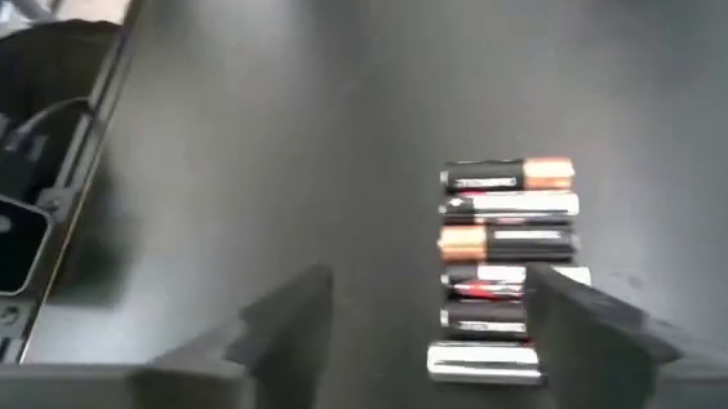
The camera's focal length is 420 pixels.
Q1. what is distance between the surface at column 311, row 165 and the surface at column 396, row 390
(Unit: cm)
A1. 11.1

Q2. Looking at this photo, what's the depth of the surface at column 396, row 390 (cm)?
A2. 15.9

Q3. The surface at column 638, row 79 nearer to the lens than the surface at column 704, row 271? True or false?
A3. False

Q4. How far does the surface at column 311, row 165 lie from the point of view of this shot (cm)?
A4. 21.0

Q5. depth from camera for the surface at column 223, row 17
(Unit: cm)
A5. 27.2

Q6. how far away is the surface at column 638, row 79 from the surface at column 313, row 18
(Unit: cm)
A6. 17.7

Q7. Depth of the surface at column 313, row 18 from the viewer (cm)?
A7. 25.1

